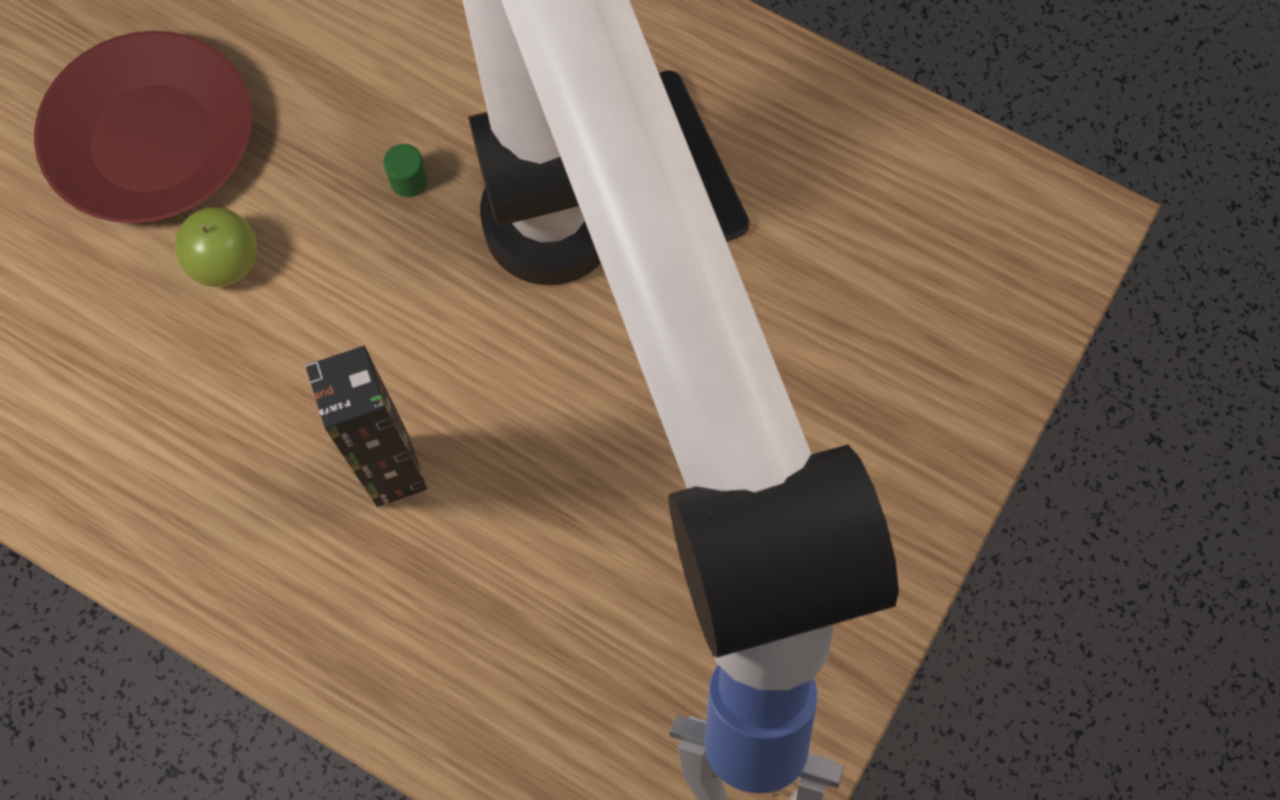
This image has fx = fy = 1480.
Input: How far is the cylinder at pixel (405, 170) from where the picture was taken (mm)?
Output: 1127
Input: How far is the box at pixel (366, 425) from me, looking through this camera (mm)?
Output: 918
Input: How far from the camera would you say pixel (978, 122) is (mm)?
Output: 1179
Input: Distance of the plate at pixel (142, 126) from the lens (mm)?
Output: 1173
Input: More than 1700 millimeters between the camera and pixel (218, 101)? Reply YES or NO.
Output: NO.
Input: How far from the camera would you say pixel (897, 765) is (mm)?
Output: 1615
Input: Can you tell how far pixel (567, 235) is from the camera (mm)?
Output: 1106
